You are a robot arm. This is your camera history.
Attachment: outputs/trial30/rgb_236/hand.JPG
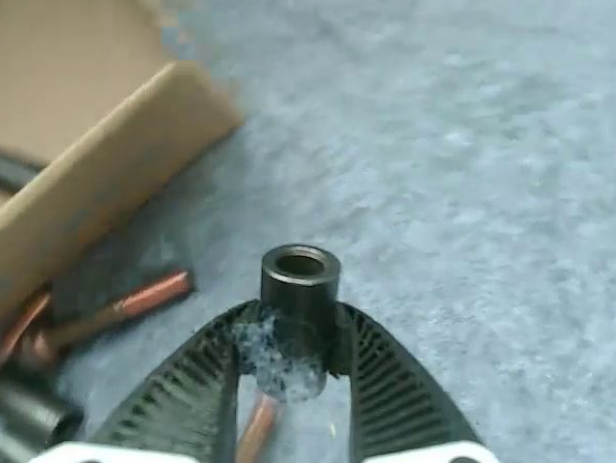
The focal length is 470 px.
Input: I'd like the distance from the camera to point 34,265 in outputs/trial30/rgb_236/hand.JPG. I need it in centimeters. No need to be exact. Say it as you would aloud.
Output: nineteen centimetres
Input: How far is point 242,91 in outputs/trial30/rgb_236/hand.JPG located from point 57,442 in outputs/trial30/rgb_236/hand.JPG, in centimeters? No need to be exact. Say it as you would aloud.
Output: sixteen centimetres
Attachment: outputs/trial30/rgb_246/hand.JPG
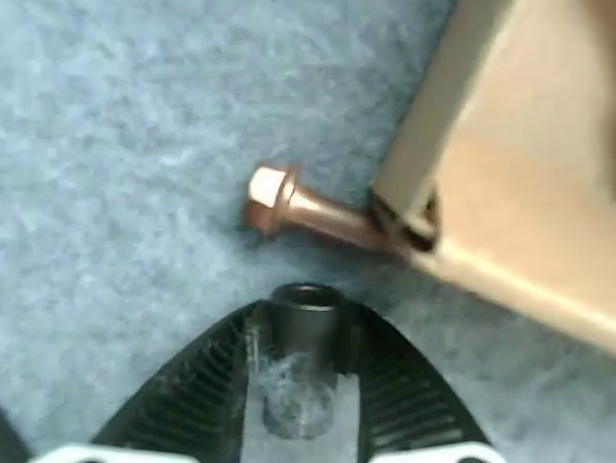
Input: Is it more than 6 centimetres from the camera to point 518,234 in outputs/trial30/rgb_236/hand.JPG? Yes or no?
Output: yes
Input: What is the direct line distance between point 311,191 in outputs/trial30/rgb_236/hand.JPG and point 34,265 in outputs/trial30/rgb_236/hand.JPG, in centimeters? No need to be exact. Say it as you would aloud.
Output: eleven centimetres
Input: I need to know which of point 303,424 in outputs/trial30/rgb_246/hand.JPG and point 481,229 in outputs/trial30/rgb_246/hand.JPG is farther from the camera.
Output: point 303,424 in outputs/trial30/rgb_246/hand.JPG
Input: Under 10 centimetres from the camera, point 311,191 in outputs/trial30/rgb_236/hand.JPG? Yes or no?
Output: no
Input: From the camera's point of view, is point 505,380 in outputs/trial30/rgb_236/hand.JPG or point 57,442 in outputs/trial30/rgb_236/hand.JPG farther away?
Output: point 57,442 in outputs/trial30/rgb_236/hand.JPG
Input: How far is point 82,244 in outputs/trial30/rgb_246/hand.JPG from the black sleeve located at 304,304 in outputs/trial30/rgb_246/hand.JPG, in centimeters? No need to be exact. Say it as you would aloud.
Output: six centimetres
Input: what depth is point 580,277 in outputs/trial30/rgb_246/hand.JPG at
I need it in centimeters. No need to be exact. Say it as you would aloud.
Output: seven centimetres
